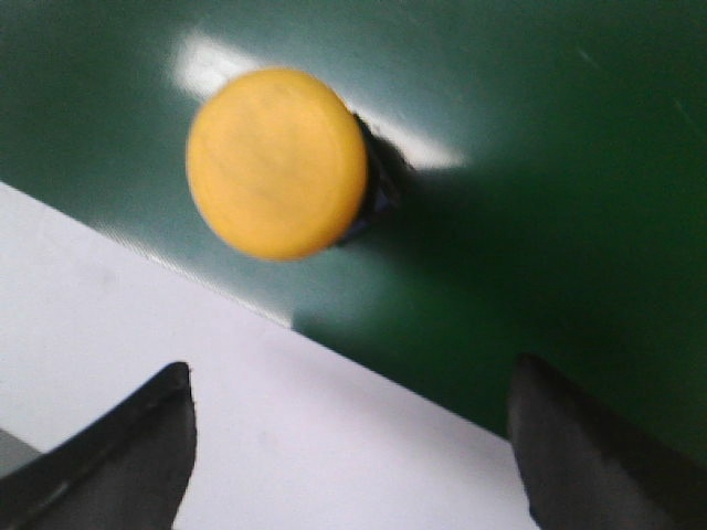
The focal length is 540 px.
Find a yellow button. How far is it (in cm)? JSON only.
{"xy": [276, 149], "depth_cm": 10.1}
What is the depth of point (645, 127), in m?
0.168
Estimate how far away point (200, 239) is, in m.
0.193
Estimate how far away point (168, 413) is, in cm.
9.7
